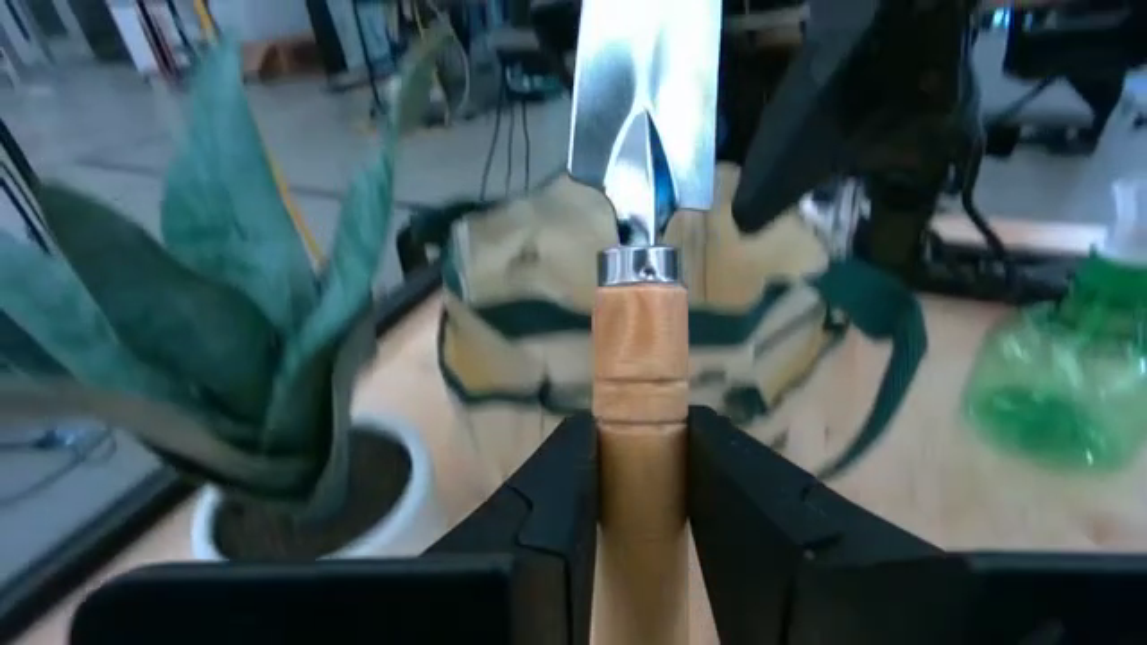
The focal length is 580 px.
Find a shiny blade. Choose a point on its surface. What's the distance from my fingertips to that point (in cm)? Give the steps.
Where the fingertips would meet: pixel (632, 429), depth ≈ 11.0 cm
Shiny blade: pixel (646, 90), depth ≈ 9.7 cm
Forward = object depth - fingertip depth = 9.7 - 11.0 = -1.3 cm
Right of the fingertips ≈ 0.1 cm
Down from the fingertips ≈ -5.9 cm
Distance = sqrt(forward^2 + right^2 + down^2) = sqrt((-1.3)^2 + 0.1^2 + (-5.9)^2) = 6.0 cm
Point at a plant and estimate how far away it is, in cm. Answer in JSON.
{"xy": [215, 359], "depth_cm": 18.5}
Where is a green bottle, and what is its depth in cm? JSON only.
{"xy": [1058, 368], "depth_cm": 30.9}
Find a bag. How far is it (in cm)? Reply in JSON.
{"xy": [538, 305], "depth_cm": 22.2}
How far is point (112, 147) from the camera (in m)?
3.955
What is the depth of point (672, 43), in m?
0.097
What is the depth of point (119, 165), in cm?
364.1
